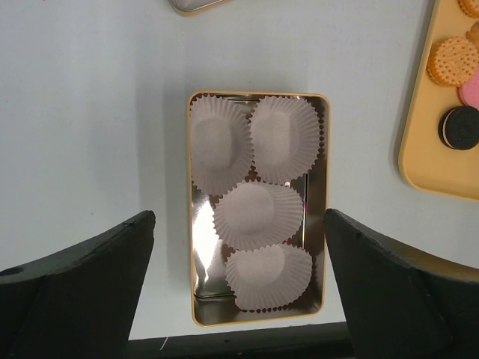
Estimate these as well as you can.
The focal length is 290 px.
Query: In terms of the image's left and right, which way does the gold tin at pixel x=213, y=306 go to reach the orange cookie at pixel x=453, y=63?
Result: Right
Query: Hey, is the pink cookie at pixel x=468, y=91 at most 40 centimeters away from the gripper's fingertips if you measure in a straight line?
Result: Yes
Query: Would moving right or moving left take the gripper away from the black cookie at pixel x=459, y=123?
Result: Left
